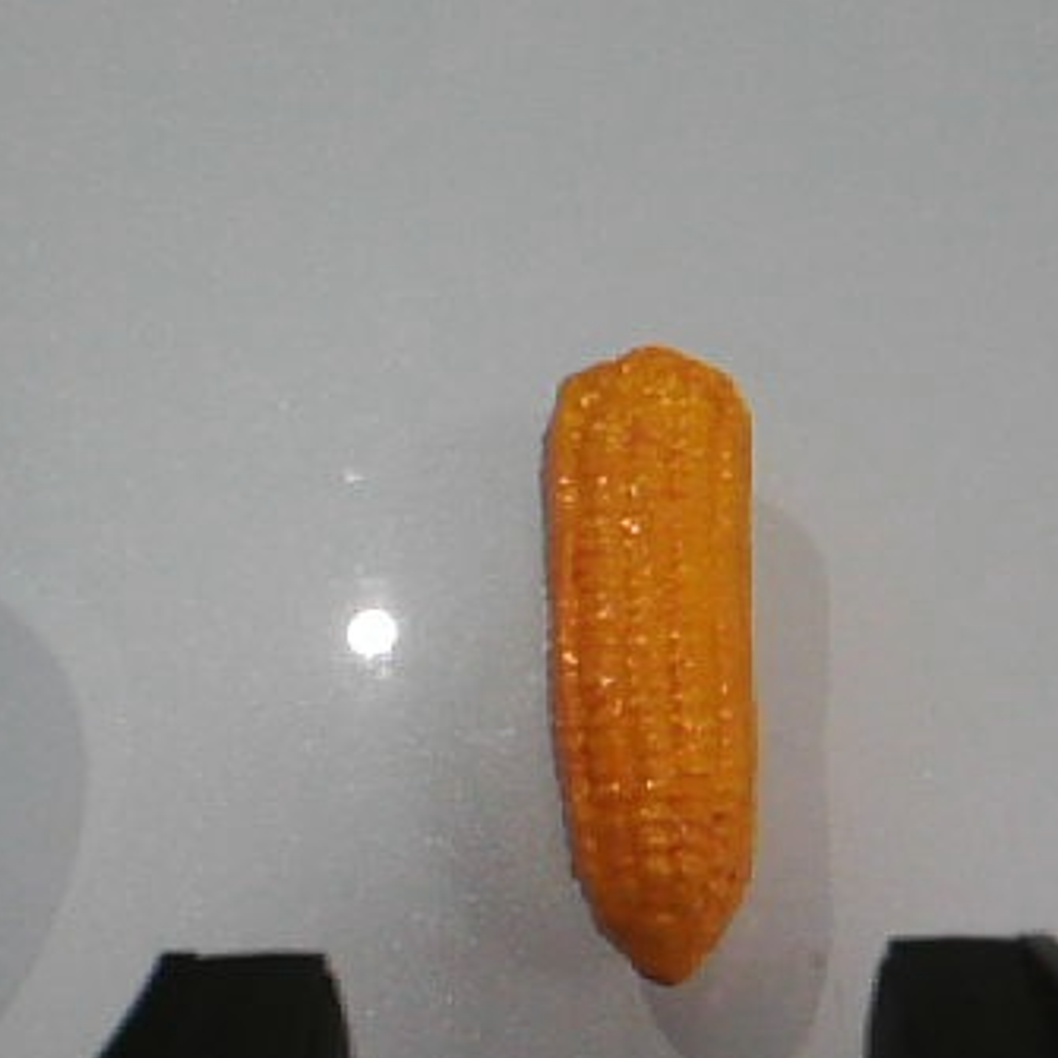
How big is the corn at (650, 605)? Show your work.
Actual size ~ 13.5 cm
Edge pixels: (645, 348), (658, 980)
Size in the image = sqrt((658 - 645)**2 + (980 - 348)**2) = 632 px
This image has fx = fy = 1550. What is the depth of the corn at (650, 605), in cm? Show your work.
Distance = focal length * actual size / size in the image = 1550 * 13.5 / 632 = 33.1 cm
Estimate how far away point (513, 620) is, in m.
0.360
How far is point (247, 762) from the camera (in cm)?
35.3
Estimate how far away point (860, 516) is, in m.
0.358
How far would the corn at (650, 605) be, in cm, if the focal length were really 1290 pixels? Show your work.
Distance = focal length * actual size / size in the image = 1290 * 13.5 / 632 = 27.6 cm
